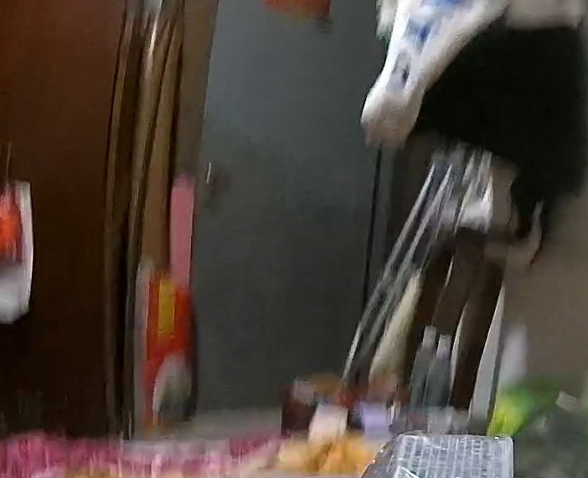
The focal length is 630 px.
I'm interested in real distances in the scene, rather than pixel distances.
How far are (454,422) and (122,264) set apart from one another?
5.071 ft

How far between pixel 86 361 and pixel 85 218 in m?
0.51

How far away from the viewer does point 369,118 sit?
1.16m

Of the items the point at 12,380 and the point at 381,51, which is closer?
the point at 12,380

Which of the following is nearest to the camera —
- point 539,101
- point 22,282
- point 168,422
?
point 539,101

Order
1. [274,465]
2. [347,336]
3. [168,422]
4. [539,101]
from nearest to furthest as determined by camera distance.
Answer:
[274,465], [539,101], [168,422], [347,336]

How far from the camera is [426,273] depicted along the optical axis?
179.3cm

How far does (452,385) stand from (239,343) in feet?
4.22

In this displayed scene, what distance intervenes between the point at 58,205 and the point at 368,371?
4.060 feet

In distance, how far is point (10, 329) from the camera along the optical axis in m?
2.13

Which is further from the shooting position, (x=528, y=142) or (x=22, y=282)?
(x=22, y=282)

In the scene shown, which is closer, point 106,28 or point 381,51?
point 106,28

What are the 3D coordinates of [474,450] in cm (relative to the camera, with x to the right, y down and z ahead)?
(4.5, 5.3, 14.7)

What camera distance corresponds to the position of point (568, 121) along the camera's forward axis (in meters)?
1.21

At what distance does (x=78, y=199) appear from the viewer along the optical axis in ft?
7.05

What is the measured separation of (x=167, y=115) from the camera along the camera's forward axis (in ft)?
8.41

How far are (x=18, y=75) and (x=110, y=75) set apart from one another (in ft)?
1.12

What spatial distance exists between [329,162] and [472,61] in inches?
59.01

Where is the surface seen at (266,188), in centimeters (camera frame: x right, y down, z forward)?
(-11.6, -21.3, 260.5)

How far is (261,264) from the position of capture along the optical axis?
2.63 meters

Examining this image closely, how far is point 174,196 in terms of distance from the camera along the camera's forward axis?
2.60 metres

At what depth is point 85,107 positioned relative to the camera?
2.12m

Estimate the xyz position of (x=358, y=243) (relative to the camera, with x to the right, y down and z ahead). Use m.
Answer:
(0.279, 0.020, 2.713)
